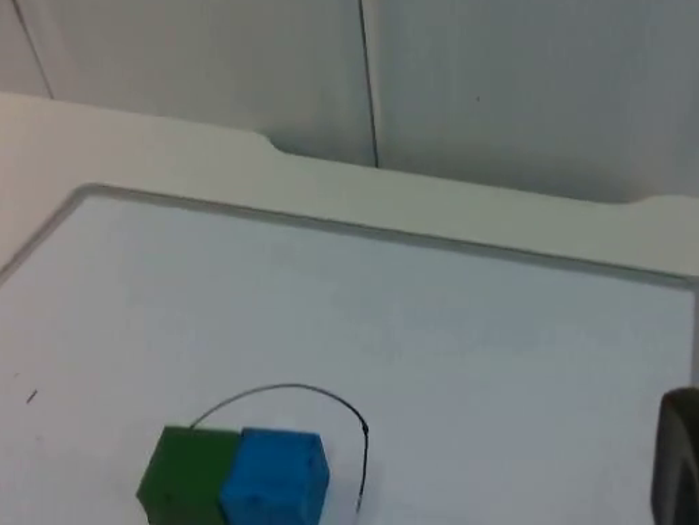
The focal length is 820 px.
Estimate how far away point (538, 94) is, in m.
0.737
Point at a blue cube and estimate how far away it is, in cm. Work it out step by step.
Pixel: (275, 484)
Edge pixels: (229, 476), (328, 476)
Span in the image = 328 - 229 = 99 px
Physical span: about 6.4 cm
Depth = focal length * physical span / span in the image = 820 * 6.4 / 99 = 53.0 cm
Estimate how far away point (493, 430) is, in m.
0.565
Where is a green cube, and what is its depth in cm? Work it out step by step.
Pixel: (188, 470)
Edge pixels: (146, 470), (223, 483)
Span in the image = sqrt((223 - 146)^2 + (483 - 470)^2) = 78 px
Physical span: about 5.0 cm
Depth = focal length * physical span / span in the image = 820 * 5.0 / 78 = 52.6 cm
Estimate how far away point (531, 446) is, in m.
0.553
